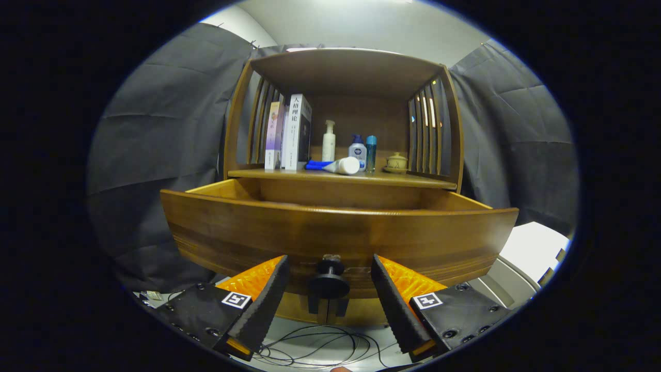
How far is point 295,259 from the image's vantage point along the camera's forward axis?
160 millimetres

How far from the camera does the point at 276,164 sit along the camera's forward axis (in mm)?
484

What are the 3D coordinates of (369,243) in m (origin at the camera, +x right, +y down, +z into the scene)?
(0.033, 0.055, 0.152)

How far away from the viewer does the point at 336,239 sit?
0.152m

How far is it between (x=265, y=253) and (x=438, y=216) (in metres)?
0.184

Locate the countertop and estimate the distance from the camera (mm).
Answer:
(413, 180), 332 mm

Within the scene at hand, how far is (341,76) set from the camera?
43.7 cm

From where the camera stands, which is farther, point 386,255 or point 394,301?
point 386,255

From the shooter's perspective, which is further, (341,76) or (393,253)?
(341,76)

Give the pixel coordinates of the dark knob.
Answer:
[329,281]

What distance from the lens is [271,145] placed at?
17.94 inches

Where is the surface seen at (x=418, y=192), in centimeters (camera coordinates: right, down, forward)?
(23.0, 0.0, 43.2)

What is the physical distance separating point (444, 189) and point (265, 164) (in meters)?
0.487

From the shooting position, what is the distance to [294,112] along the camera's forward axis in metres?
0.437

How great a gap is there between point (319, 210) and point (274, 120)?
42.9 centimetres

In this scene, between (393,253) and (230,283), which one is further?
(393,253)

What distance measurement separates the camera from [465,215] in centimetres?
14.2

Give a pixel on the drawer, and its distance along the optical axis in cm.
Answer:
(330, 234), 15.1 cm

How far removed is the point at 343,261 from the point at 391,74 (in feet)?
1.927

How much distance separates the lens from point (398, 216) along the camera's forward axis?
5.66 inches
